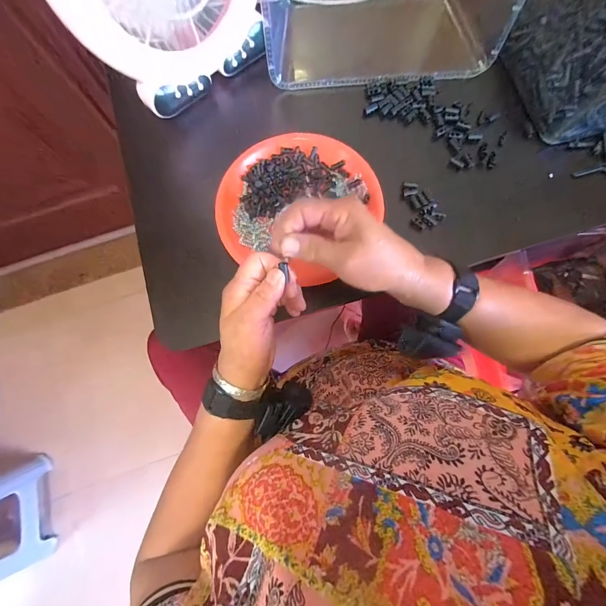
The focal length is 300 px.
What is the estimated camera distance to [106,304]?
1.235 metres

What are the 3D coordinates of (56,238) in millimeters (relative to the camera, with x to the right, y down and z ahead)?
(-1065, -277, 1288)

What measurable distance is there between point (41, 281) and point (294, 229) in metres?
1.394

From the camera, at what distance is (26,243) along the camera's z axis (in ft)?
3.978

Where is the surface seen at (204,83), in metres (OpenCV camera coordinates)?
(-0.133, -0.296, 0.401)

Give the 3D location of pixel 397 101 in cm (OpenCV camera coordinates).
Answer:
(12.9, -27.5, 40.6)

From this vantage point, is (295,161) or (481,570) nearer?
(481,570)

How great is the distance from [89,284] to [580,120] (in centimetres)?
147.5

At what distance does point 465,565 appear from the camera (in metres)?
0.146

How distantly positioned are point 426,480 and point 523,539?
0.165 ft

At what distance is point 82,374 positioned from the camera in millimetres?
1196

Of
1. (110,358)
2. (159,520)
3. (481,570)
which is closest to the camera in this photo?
(481,570)

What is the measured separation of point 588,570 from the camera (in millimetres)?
131

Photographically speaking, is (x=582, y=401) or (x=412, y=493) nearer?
(x=412, y=493)

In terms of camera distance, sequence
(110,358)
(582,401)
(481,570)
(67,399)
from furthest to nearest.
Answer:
(110,358)
(67,399)
(582,401)
(481,570)

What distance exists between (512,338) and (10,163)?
1478mm

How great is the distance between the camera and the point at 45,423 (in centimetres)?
114.6

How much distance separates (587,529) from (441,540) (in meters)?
0.067

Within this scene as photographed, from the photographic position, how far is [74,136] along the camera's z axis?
109.8 cm

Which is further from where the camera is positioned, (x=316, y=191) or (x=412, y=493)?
(x=316, y=191)

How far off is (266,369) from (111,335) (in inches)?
49.99

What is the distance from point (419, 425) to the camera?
211 millimetres

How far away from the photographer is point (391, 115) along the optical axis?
40.7 cm
